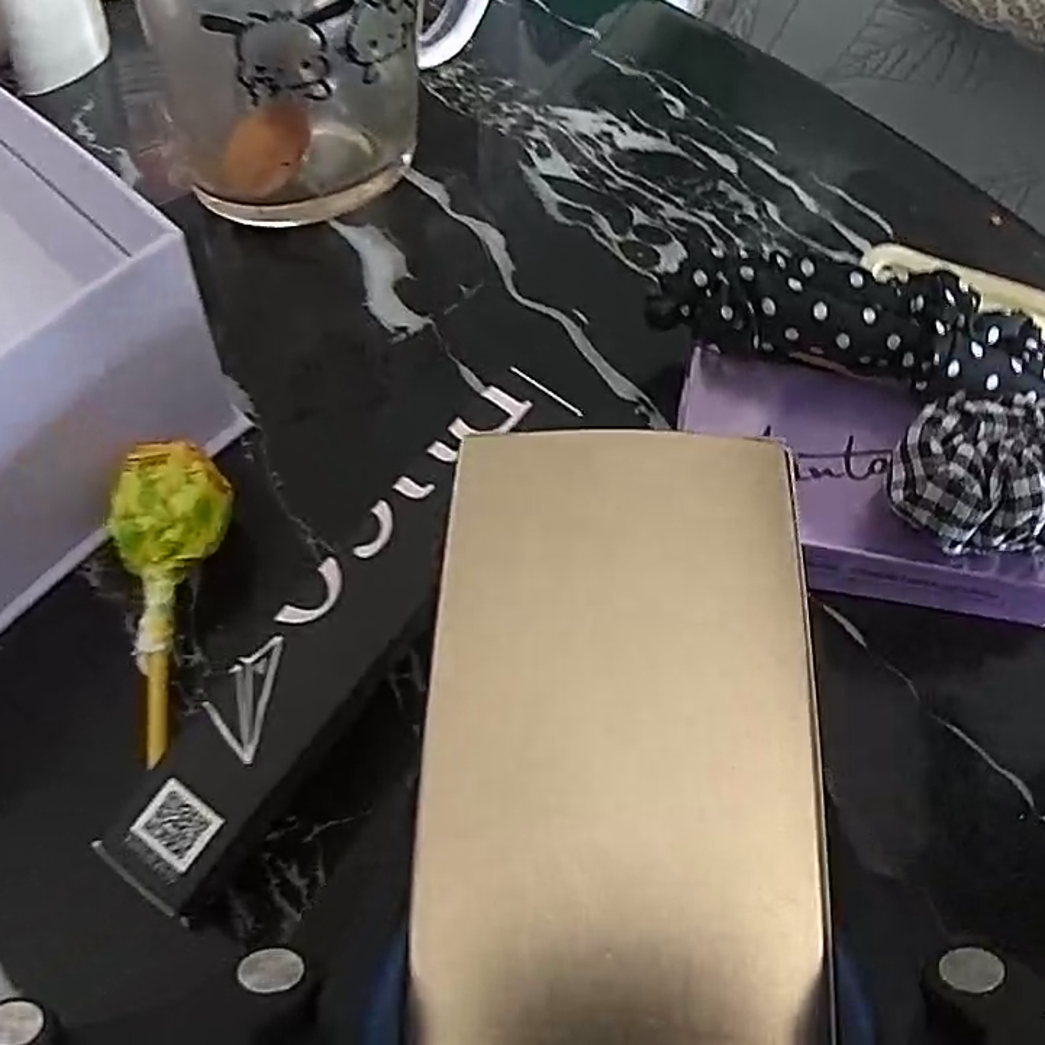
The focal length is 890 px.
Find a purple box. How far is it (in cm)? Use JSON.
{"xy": [835, 422], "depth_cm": 19.1}
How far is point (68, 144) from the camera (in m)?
0.166
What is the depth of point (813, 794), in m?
0.094
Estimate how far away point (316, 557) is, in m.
0.180
